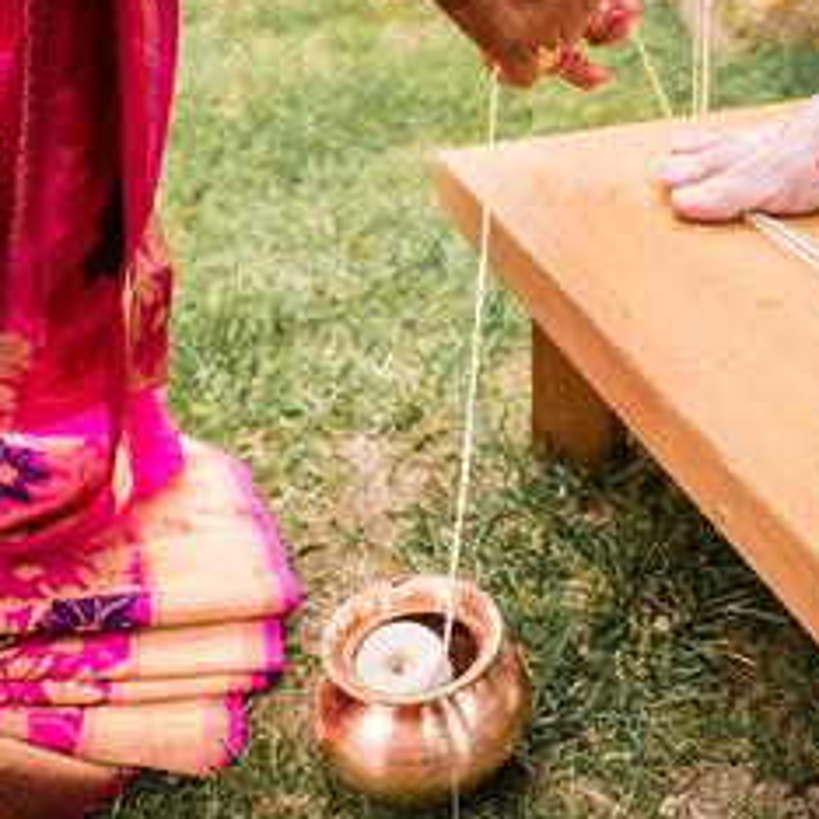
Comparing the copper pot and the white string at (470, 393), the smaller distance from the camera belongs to the copper pot.
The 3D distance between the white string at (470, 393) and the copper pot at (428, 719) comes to 0.22m.
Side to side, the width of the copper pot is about 0.11m.
